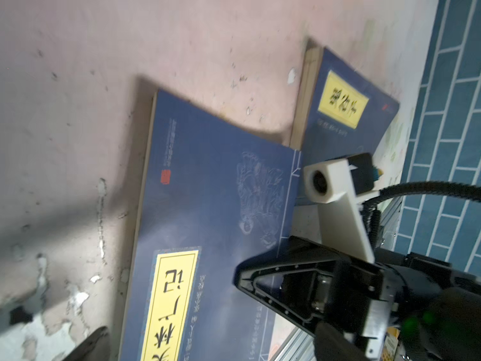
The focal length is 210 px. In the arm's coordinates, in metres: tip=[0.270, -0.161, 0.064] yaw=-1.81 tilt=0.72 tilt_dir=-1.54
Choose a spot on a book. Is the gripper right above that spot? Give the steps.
Book: at (219, 186)
Spot straight below the gripper: (158, 284)
Offset right in the image ≈ 0.044 m
Offset up in the image ≈ 0.050 m
Image right, in the arm's axes = (cos(yaw), sin(yaw)) = (cos(-1.81), sin(-1.81)) = (-0.237, -0.972)
Image up, in the arm's axes = (-sin(yaw), cos(yaw)) = (0.972, -0.237)
Move = offset right × image right + offset up × image up = 0.044 × (-0.237, -0.972) + 0.050 × (0.972, -0.237) = (0.038, -0.055) m
Goal = tip + move = (0.270, -0.161) + (0.038, -0.055) = (0.308, -0.216) m
Length of the move = √(0.038² + (-0.055)²) = 0.067 m
Lined up (within 0.02 m)? 0.067 ≥ 0.02, so no
